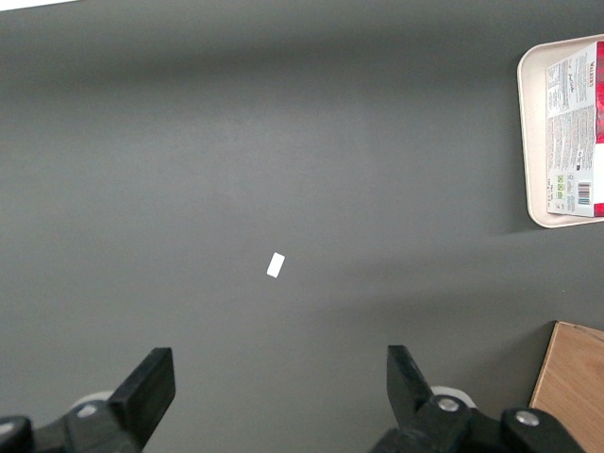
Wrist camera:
Report the point-to-point distance between the point at (31, 412) and the box at (576, 131). Use millimeters. Roughly is fine.
=> I get 952 millimetres.
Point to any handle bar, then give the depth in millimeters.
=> I can't see the handle bar here.
